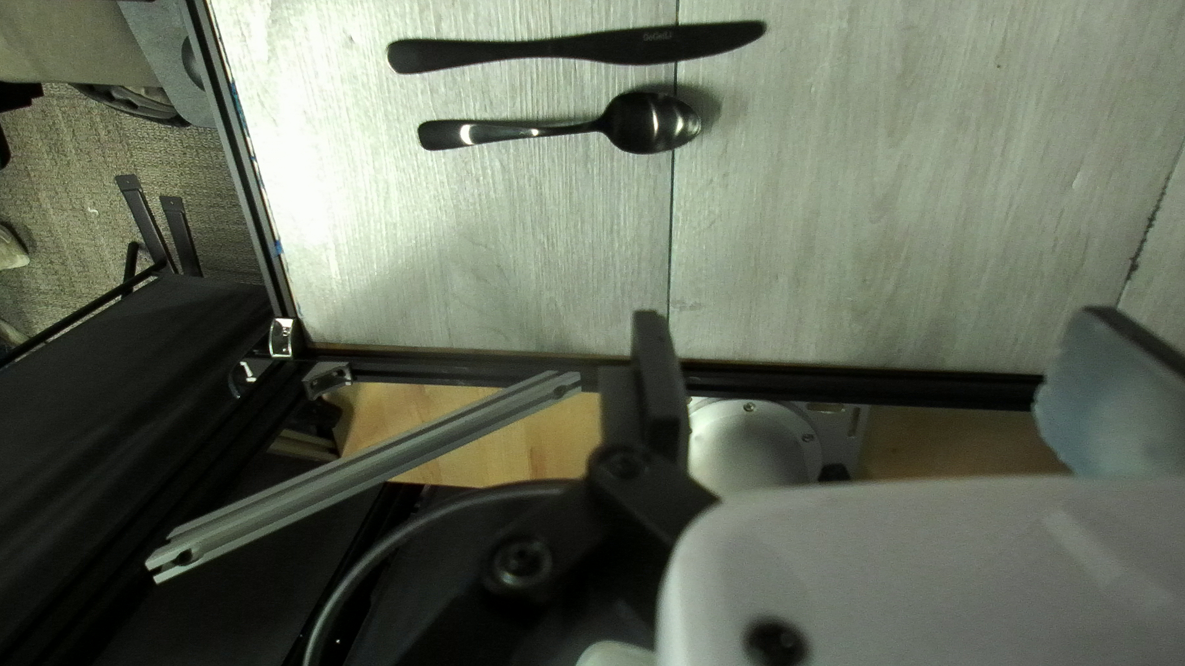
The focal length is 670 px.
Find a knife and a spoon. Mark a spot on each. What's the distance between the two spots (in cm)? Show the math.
Knife: pixel (656, 45), depth ≈ 41.4 cm
Spoon: pixel (648, 121), depth ≈ 42.3 cm
Difference in the image plane ≈ 4.5 cm
Depth difference = 42.3 - 41.4 = 0.9 cm
Total distance = sqrt(difference in the image plane^2 + depth difference^2) = sqrt(4.5^2 + 0.9^2) = 4.6 cm
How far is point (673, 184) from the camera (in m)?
0.46
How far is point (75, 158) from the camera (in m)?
1.59
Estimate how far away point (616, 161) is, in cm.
45.8
